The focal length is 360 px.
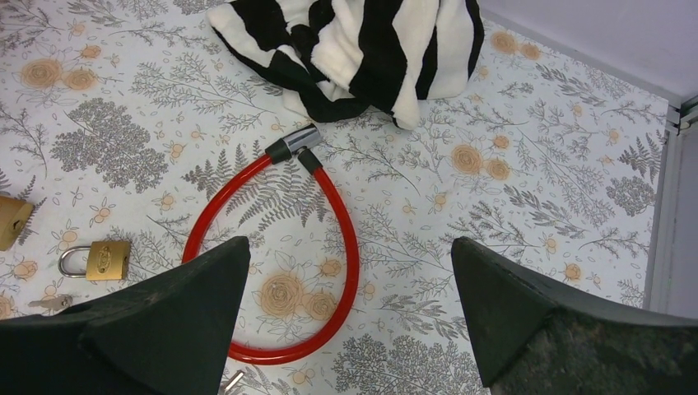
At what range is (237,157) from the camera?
1.286 ft

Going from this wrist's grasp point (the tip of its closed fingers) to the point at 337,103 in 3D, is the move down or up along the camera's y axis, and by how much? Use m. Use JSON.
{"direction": "up", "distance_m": 0.124}

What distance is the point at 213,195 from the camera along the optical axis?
0.38 meters

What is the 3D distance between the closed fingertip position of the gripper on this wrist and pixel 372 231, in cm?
23.7

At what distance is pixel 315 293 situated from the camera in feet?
1.17

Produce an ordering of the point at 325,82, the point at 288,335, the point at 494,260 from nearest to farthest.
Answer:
the point at 494,260
the point at 288,335
the point at 325,82

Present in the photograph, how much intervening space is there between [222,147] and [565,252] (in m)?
0.41

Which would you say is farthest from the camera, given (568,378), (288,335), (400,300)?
(400,300)

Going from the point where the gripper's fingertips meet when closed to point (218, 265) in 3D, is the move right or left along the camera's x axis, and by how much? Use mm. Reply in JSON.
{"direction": "left", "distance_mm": 43}

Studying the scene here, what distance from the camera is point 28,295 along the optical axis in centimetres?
32.2

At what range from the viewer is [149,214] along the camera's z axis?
360 millimetres

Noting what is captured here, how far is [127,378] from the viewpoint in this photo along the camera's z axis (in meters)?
0.07

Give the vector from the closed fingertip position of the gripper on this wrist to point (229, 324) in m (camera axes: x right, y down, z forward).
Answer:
(-0.043, 0.025, -0.024)

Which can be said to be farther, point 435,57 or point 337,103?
point 435,57

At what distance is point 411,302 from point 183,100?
33.8 cm

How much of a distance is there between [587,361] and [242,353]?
31.5 centimetres

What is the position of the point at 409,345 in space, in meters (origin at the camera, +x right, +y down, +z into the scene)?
(0.057, 0.142, 0.352)

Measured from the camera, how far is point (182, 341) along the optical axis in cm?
9.2

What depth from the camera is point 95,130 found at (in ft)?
1.25

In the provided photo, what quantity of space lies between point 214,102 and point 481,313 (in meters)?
0.39

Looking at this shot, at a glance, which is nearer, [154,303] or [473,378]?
[154,303]

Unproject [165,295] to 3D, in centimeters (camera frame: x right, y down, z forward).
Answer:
(-4.5, 2.2, 8.5)

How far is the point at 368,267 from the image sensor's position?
14.64 inches

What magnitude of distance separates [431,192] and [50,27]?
486 mm

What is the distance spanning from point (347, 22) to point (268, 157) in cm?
16.6

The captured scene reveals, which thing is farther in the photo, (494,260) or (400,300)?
(400,300)

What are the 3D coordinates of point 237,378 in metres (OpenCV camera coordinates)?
(-0.105, 0.161, 0.322)
